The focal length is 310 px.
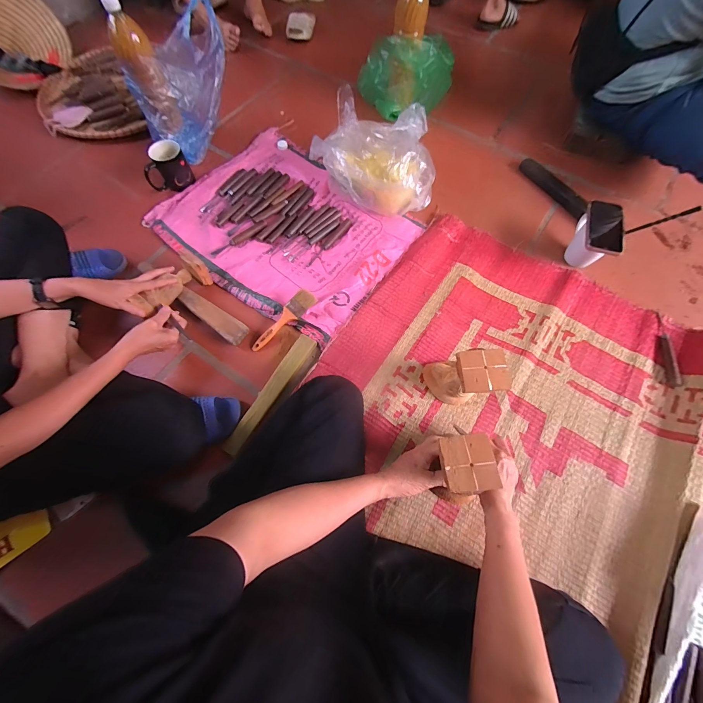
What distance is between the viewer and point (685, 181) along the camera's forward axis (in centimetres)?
85.3

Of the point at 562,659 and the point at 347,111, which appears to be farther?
the point at 347,111

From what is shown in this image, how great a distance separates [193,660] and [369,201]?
34.07 inches

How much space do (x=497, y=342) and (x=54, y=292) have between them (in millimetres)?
902

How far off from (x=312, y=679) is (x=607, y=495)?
0.618 m

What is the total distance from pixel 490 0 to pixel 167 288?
1.463 m

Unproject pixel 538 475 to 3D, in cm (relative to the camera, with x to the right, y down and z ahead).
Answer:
(36.2, 24.1, 59.8)

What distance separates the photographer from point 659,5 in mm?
642

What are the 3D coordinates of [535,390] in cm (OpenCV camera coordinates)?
(39.3, 8.4, 66.0)

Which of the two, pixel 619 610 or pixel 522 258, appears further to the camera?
pixel 522 258

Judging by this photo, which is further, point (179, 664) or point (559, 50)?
point (559, 50)

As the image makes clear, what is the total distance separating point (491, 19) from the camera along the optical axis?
3.648 ft

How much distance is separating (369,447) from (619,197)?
98.4 cm

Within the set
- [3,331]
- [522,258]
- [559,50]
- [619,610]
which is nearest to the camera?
[619,610]

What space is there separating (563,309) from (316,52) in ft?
4.014

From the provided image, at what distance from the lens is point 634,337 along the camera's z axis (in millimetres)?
697

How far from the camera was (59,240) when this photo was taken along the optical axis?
2.125 feet

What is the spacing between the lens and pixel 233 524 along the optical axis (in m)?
0.328

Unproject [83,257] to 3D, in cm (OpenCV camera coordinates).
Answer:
(-62.1, -21.8, 71.4)

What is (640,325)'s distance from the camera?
27.76 inches

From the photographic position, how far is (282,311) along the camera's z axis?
0.710m

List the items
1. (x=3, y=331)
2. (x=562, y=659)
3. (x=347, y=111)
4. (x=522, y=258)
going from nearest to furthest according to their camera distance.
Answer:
(x=562, y=659), (x=3, y=331), (x=347, y=111), (x=522, y=258)

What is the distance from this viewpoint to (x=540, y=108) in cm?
99.4
